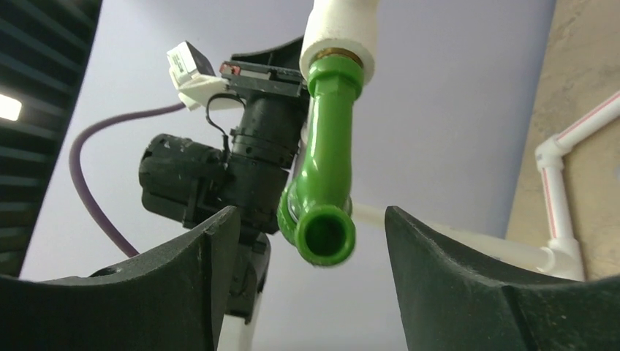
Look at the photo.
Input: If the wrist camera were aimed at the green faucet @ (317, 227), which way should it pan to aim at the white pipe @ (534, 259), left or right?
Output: right
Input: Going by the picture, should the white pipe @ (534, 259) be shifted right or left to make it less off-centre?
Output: left
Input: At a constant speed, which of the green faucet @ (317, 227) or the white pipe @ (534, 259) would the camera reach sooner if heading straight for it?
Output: the green faucet
